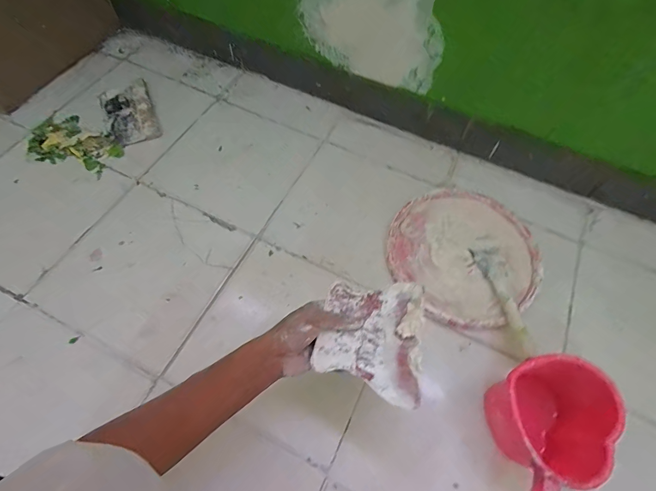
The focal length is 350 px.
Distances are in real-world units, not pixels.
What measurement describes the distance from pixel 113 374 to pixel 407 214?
59.9 centimetres

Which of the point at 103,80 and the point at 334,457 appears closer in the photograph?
the point at 334,457

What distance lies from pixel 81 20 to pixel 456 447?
3.687ft

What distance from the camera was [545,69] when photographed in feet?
2.085

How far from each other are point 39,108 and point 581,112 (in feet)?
3.877

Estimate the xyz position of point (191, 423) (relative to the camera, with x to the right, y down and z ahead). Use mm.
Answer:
(-152, 200, 395)

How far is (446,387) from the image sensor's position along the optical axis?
571mm

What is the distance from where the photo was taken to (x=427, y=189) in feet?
2.482

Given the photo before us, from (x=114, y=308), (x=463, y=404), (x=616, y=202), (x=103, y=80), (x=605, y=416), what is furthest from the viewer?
(x=103, y=80)

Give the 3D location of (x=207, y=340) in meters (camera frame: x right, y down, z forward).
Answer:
(-0.204, 0.161, 0.599)

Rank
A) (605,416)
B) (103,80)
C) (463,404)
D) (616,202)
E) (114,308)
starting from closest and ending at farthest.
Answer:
(605,416), (463,404), (114,308), (616,202), (103,80)

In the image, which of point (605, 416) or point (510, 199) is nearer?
point (605, 416)

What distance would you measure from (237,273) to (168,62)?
644 millimetres

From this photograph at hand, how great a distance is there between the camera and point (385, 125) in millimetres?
874

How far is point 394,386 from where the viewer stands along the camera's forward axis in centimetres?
41.2

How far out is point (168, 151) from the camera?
2.620 feet

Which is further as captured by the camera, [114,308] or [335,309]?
[114,308]

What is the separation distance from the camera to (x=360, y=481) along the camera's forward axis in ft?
1.686

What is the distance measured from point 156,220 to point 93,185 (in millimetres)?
169

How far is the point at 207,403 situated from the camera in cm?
40.3

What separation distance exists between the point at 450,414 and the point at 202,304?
1.481 feet

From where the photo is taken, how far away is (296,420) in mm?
544

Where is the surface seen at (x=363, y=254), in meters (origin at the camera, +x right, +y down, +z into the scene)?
(0.068, 0.017, 0.682)
